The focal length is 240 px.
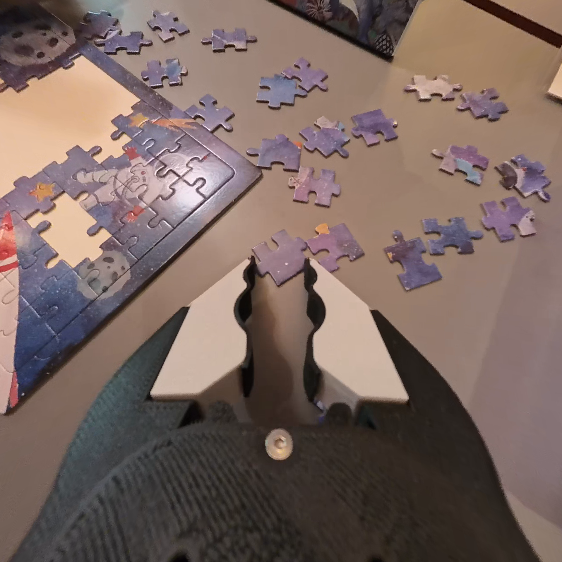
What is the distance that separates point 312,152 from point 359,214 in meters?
0.064

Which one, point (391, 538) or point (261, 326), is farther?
point (261, 326)

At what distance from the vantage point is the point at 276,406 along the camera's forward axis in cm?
13.5

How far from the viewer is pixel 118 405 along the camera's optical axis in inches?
2.37

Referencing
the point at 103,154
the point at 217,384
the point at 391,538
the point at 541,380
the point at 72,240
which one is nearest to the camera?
the point at 391,538

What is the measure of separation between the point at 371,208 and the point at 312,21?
0.210 metres

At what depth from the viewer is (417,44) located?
222 millimetres

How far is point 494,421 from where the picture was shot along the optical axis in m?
0.134

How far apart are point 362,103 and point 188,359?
0.784 ft

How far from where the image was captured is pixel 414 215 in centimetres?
17.1

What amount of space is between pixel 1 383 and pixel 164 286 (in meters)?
0.103

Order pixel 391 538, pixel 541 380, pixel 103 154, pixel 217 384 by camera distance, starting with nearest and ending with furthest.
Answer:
pixel 391 538, pixel 217 384, pixel 541 380, pixel 103 154

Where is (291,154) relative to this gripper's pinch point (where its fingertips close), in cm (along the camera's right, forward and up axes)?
(0.8, 3.1, 8.4)

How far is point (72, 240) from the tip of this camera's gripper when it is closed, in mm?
144

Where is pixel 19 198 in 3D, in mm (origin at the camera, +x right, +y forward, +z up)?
(-187, 169, 59)

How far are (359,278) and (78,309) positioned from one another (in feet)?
0.593

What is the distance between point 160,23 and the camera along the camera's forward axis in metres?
0.222

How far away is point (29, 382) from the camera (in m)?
0.136

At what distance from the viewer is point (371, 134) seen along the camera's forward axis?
19.0 cm

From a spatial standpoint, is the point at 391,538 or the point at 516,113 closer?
the point at 391,538

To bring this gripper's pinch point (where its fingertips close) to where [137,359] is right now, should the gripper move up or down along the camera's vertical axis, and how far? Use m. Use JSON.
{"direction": "down", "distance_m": 0.039}

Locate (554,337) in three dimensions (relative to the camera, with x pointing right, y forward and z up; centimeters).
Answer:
(17.1, 14.7, -3.5)

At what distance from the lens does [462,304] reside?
15.3 cm

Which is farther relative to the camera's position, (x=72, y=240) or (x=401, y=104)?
(x=401, y=104)

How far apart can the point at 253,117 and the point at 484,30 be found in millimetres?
247

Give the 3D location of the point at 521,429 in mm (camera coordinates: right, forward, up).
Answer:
(136, 133, -84)

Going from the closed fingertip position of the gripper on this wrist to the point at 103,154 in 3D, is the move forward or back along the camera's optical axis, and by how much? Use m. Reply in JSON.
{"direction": "forward", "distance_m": 0.030}
